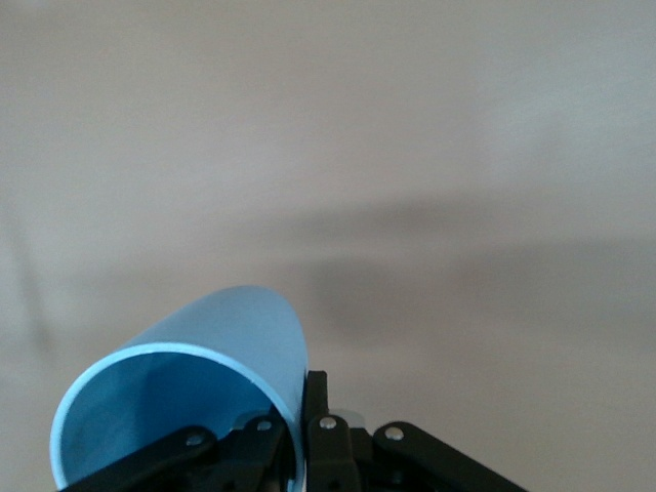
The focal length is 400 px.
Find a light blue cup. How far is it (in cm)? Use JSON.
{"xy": [227, 358], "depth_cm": 11.6}
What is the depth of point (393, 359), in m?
0.370
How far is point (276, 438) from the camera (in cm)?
11.2
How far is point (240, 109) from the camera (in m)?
0.383
